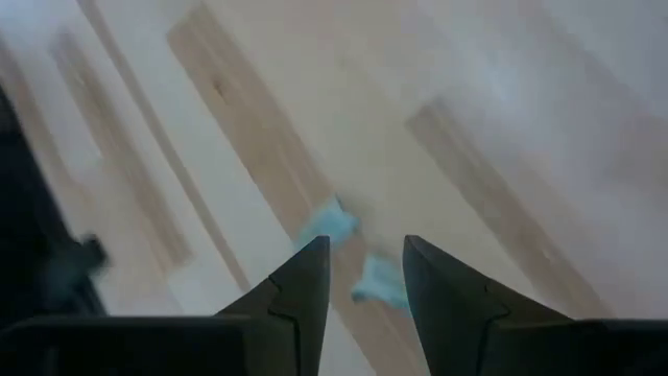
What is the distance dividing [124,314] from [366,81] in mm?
219

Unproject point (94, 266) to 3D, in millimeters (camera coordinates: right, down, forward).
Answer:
(-168, 53, 234)

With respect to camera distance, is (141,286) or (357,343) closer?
(357,343)

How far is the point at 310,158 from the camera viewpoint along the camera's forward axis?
196 mm

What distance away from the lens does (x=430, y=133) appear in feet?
0.584

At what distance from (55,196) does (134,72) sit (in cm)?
11.2

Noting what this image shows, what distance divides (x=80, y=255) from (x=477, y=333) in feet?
0.883

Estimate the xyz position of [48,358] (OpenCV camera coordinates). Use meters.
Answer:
(-0.031, 0.018, 0.036)

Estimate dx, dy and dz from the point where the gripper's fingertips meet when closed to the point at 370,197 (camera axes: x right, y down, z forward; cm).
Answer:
(0.9, -1.4, 7.6)

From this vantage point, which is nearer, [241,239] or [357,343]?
[357,343]

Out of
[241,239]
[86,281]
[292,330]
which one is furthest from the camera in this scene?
[86,281]

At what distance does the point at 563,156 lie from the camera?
160 millimetres

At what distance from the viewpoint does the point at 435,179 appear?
17.6 cm

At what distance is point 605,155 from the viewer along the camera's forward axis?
155 mm

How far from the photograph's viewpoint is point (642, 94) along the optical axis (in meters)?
0.152

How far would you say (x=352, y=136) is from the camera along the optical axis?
0.623 feet

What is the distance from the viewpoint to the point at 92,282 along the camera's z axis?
0.234m

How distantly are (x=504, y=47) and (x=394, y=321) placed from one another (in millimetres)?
152

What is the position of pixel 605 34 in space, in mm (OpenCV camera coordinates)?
(128, -73, 158)

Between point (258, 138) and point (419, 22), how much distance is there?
0.113m

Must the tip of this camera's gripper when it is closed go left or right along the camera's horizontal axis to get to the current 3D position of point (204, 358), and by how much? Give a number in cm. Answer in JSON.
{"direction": "left", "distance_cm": 2.5}

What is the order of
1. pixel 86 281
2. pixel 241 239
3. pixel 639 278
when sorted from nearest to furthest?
pixel 639 278 → pixel 241 239 → pixel 86 281

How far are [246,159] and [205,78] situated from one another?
0.063 meters

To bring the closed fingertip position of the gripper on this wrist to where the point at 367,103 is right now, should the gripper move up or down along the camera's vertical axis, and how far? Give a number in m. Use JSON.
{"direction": "up", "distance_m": 0.067}

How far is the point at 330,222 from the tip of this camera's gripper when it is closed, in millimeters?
72

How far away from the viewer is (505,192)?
16.6 centimetres

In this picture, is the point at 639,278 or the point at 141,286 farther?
the point at 141,286
